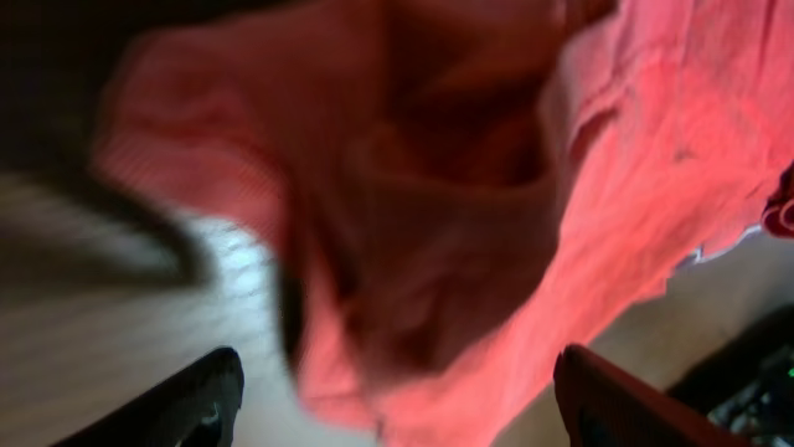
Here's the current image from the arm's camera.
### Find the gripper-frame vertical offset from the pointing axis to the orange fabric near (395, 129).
Up by 4.9cm

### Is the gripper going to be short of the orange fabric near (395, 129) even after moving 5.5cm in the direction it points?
Nope

